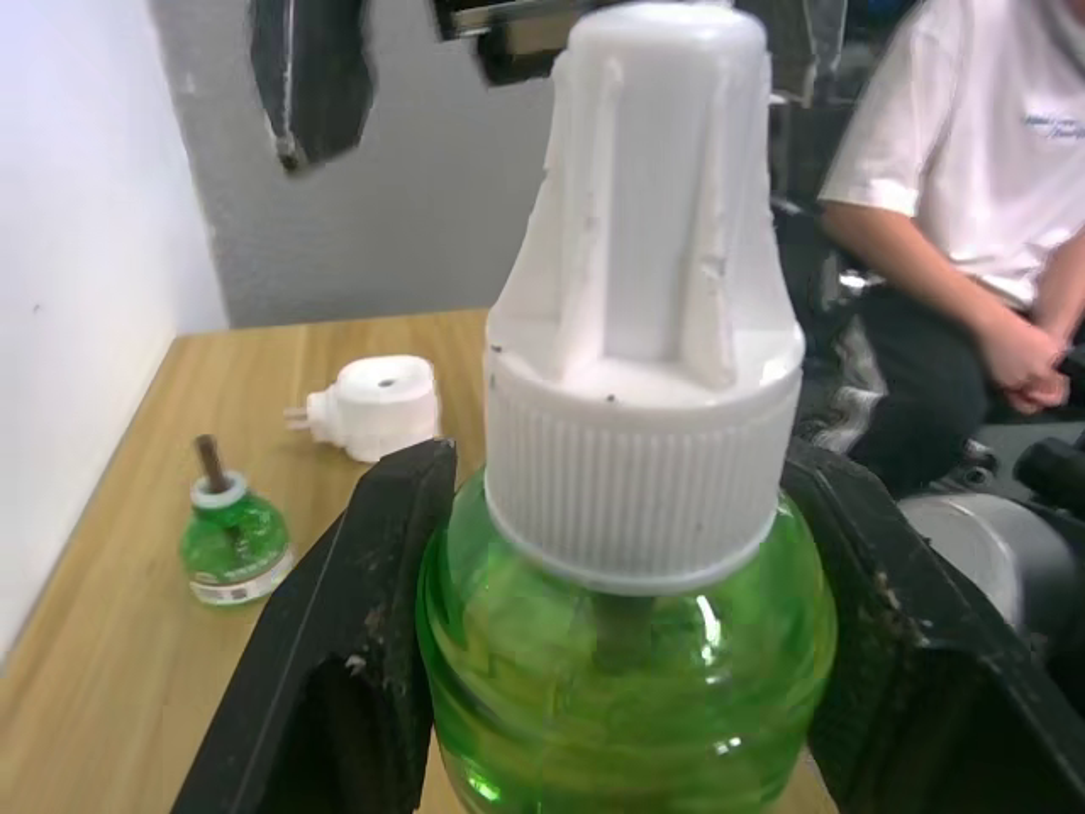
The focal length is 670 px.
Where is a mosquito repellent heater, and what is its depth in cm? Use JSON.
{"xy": [375, 402], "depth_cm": 36.0}
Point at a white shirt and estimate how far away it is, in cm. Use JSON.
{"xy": [973, 161], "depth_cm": 88.3}
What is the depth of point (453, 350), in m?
0.497
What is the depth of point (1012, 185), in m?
0.892
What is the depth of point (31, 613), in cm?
27.7
